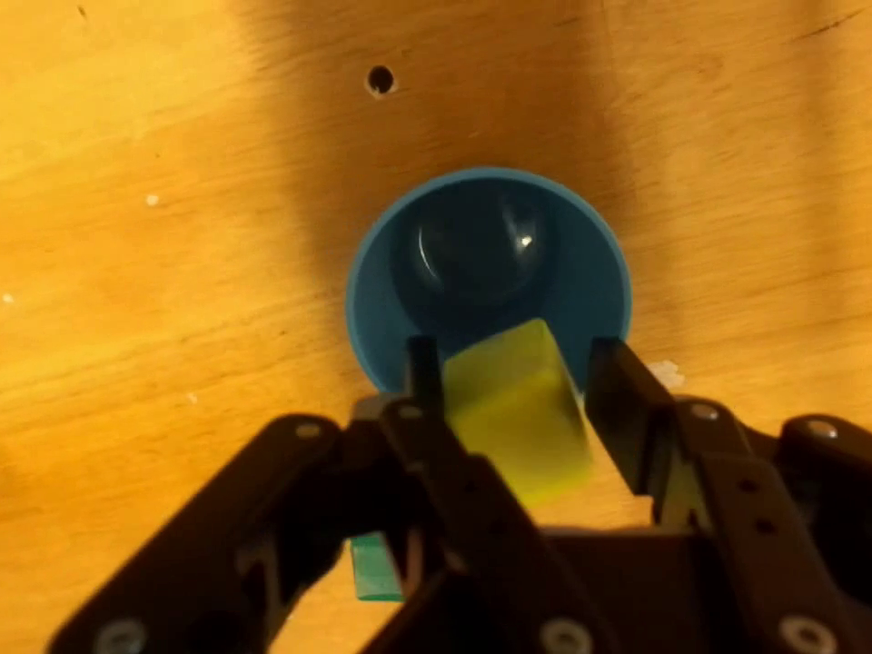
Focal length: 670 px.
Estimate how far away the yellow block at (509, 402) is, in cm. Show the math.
Actual size ≈ 4.2 cm
Edges: (484, 340), (549, 499)
Size in the image = √((549 − 484)² + (499 − 340)²) = 172 px
Depth = focal length × actual size ÷ size in the image = 670 × 4.2 ÷ 172 = 16.4 cm
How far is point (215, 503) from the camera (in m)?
0.10
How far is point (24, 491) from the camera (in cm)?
34.0
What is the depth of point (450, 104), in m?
0.25
